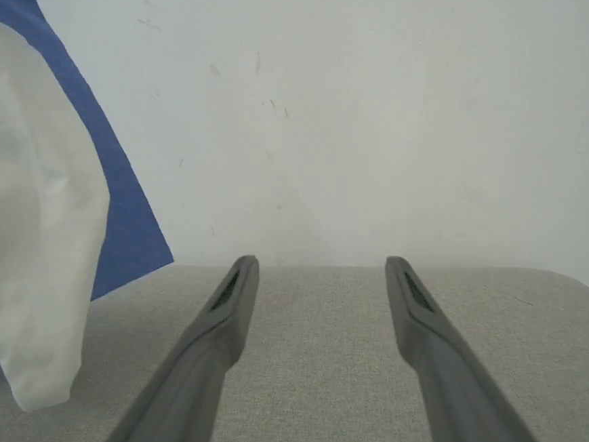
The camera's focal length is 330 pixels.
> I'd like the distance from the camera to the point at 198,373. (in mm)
74 mm.
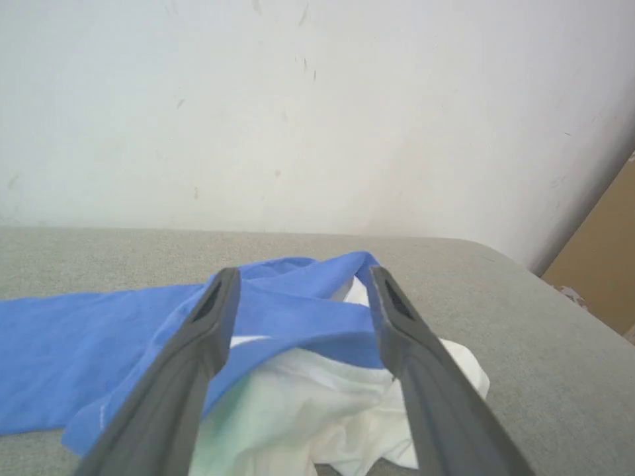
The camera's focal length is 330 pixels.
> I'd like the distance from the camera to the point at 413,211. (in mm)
721 mm.
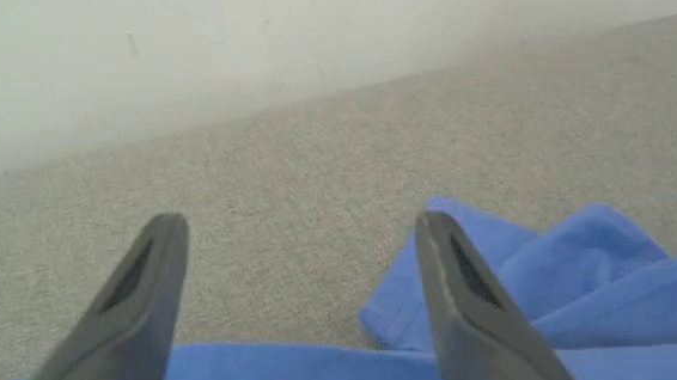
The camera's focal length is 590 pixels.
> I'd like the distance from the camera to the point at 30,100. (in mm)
433 mm.
